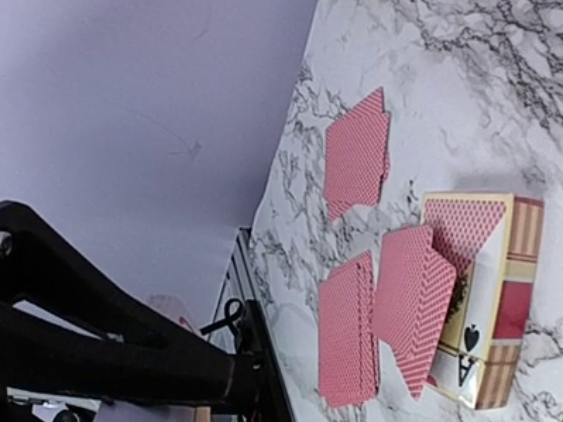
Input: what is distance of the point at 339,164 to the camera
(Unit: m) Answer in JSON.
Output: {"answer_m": 0.376}
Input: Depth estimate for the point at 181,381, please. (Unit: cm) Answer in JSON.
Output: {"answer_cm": 9.1}
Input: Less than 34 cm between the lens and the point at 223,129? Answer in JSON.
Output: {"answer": false}
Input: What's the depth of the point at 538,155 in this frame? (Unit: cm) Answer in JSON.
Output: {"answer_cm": 19.5}
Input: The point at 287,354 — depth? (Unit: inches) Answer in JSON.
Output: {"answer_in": 16.9}
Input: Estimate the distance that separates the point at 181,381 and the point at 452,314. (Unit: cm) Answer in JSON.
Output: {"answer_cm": 15.2}
